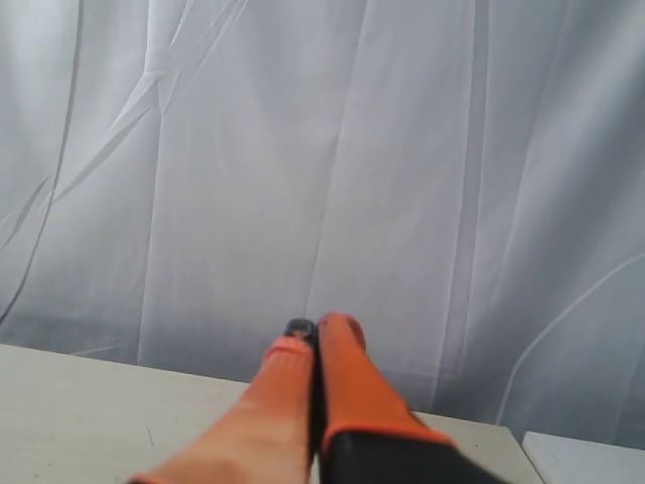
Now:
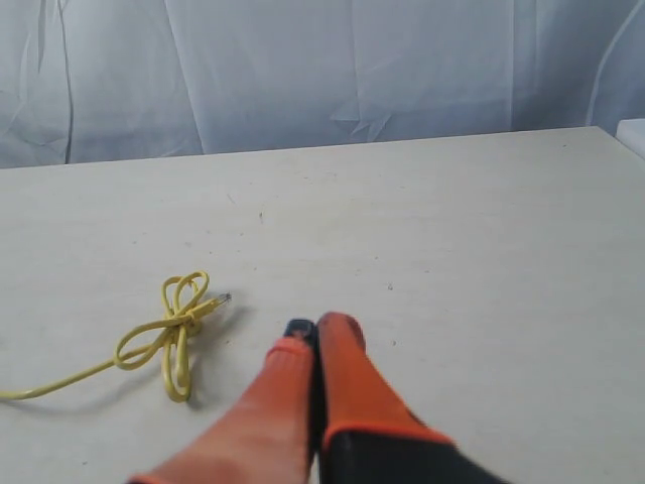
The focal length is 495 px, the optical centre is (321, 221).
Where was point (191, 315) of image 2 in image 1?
out of view
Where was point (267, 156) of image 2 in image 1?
[200, 383]
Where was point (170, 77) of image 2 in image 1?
[132, 281]
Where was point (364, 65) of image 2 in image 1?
[313, 315]
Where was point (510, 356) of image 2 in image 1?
out of view
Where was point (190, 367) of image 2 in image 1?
out of view
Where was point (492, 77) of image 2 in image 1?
[422, 354]
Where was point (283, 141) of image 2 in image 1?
[220, 363]
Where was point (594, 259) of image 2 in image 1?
out of view
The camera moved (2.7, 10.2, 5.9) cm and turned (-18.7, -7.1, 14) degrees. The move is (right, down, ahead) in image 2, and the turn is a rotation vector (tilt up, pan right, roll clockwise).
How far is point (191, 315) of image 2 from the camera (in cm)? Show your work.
Match in image 1: out of view, so can't triangulate
Depth by eye: about 37.4 cm
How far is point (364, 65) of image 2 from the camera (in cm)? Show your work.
Match in image 1: (313, 315)
Lens distortion: small
Corrected for the turn = (313, 315) rotated by (18.7, 7.1, -14) degrees = (378, 145)
Parallax in y = 145 - 65 = 80 px
Pixels from centre = 145 - 221 = -76 px
Depth = (focal length * move down - pixels from centre * move ahead) / parallax = (495 * 10.2 - (-76) * 5.9) / 80 = (5049 - (-448.4)) / 80 = 5497.4 / 80 = 68.7 cm
